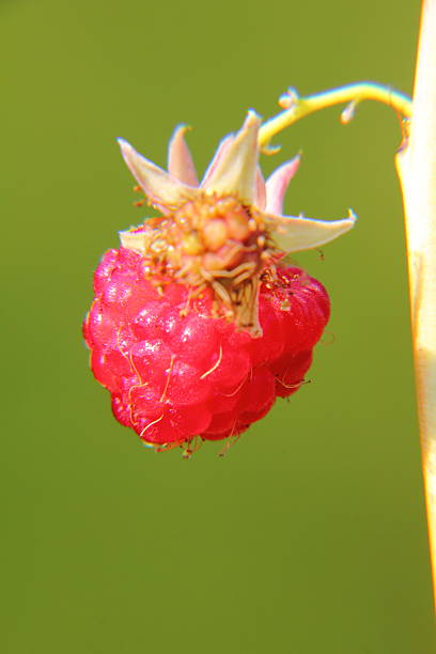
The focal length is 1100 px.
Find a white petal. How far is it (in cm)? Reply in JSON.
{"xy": [237, 164], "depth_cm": 7.3}
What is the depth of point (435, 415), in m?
0.074
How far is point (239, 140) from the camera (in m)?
0.071
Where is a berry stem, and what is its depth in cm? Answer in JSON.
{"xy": [329, 100], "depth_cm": 8.1}
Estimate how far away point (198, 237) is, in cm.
7.3
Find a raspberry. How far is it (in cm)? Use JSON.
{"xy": [205, 296], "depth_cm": 7.5}
